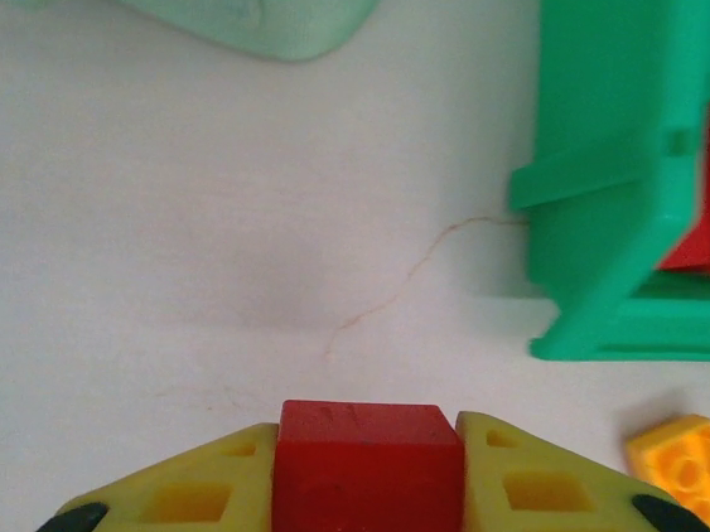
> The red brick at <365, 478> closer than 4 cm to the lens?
Nope
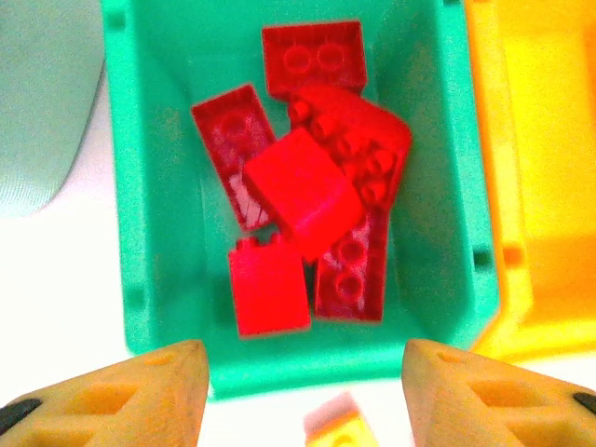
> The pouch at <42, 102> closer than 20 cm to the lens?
Yep
